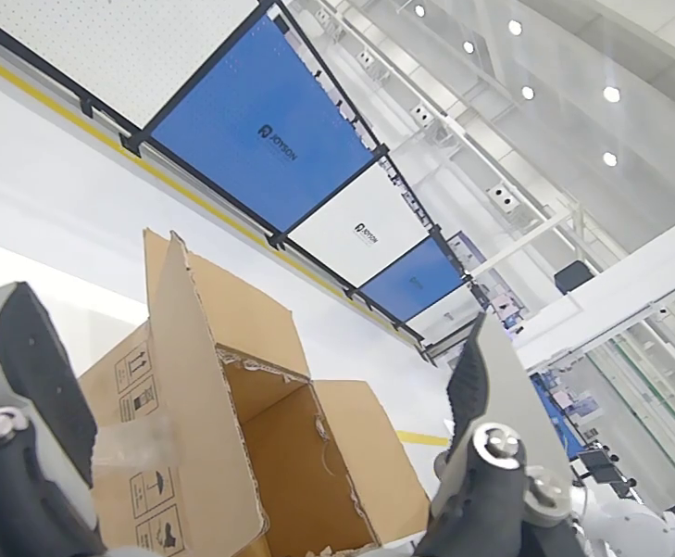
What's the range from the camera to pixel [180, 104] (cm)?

245.3

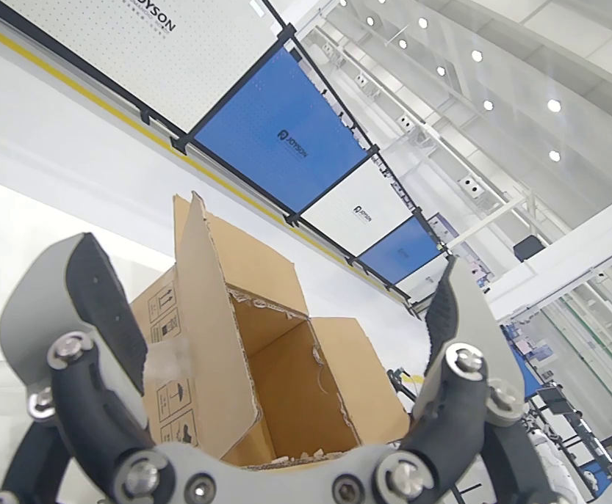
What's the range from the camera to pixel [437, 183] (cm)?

683.9

